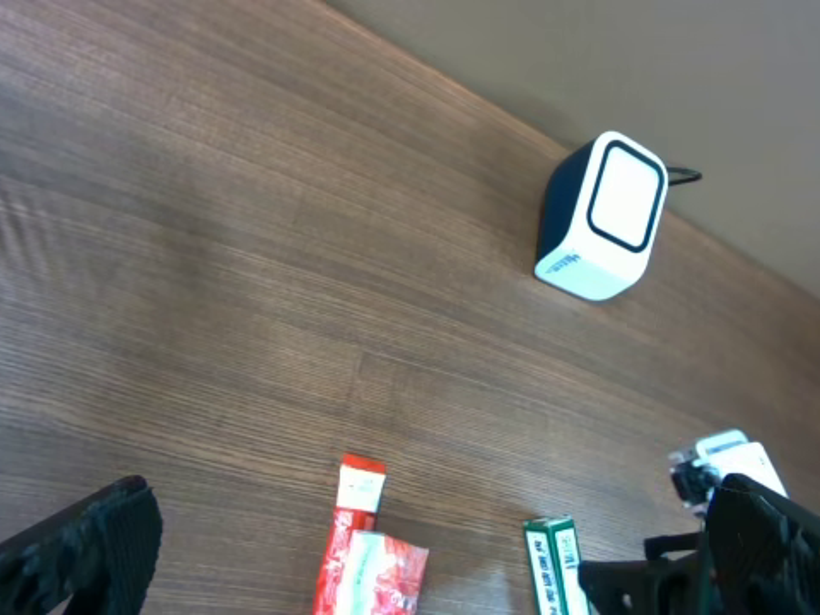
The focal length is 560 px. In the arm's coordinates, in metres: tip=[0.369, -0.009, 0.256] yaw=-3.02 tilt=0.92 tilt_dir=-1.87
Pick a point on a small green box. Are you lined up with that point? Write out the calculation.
Small green box: pixel (547, 532)
Going straight down, the gripper lands at: (209, 507)
Offset right in the picture ≈ 0.233 m
Offset up in the picture ≈ -0.012 m
Picture right, in the arm's axes = (cos(yaw), sin(yaw)) = (cos(-3.02), sin(-3.02)) = (-0.993, -0.121)
Picture up, in the arm's axes = (-sin(yaw), cos(yaw)) = (0.121, -0.993)
Move = offset right × picture right + offset up × picture up = 0.233 × (-0.993, -0.121) + (-0.012) × (0.121, -0.993) = (-0.233, -0.016) m
Target = tip + move = (0.369, -0.009) + (-0.233, -0.016) = (0.136, -0.025) m
Length of the move = √((-0.233)² + (-0.016)²) = 0.234 m
Lined up (within 0.02 m)? 0.234 ≥ 0.02, so no
